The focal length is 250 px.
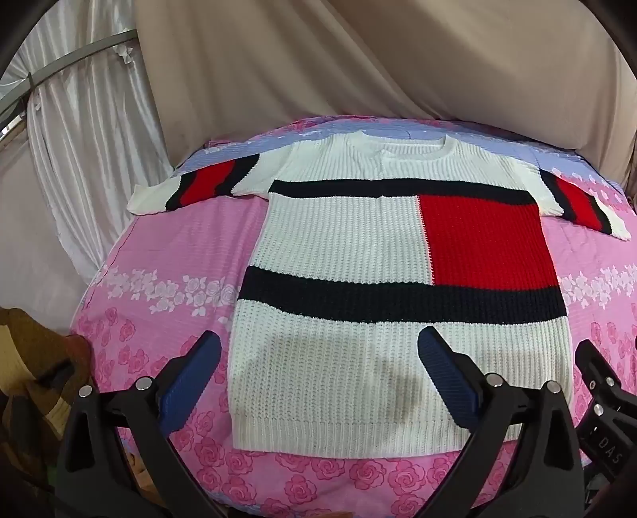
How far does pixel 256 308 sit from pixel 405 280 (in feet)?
0.53

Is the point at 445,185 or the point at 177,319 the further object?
the point at 445,185

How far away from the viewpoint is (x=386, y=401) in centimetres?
18.6

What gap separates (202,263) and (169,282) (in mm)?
62

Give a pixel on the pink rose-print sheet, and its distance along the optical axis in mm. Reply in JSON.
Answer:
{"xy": [159, 247], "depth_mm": 368}

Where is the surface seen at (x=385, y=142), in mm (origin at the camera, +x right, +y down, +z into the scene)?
(137, -238, 451)

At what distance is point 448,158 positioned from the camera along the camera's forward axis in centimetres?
39.1

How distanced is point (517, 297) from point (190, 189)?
59.8cm

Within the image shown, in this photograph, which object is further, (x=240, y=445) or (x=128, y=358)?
(x=128, y=358)

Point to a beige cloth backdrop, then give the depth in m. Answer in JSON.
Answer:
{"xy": [358, 60], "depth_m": 0.429}

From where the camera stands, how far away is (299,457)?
16.6cm

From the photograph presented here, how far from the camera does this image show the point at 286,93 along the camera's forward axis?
21.12 inches

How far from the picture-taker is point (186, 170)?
532 mm

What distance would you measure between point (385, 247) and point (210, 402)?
26.5 centimetres

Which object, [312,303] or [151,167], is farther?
[151,167]

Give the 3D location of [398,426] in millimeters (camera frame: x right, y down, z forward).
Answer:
(70, 147, 171)

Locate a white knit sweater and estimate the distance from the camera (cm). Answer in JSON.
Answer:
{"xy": [342, 239], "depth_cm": 30.4}

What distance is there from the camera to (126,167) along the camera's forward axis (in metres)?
0.42

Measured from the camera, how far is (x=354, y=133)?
1.525ft

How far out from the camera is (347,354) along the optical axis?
218 mm
